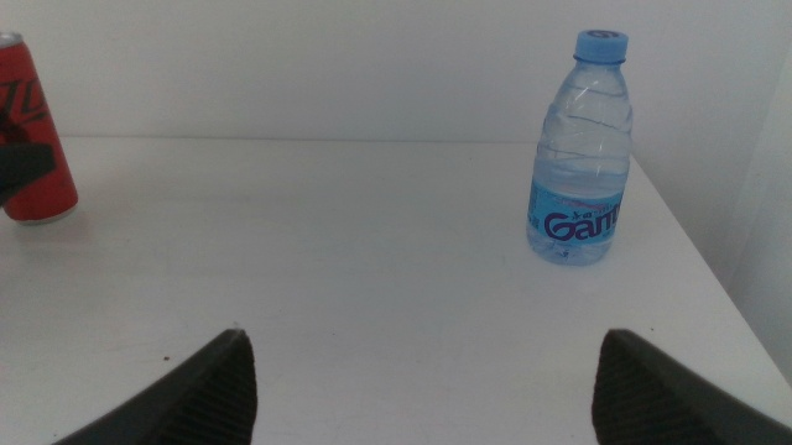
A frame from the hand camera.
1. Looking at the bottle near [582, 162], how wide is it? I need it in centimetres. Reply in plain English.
Approximately 6.1 cm.
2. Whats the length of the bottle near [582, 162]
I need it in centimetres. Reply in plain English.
Estimated 16.7 cm.
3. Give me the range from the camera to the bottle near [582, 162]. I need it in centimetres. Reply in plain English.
The camera is 38.9 cm from the bottle near [582, 162].
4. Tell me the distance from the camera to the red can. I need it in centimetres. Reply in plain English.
Maybe 47.1 cm.
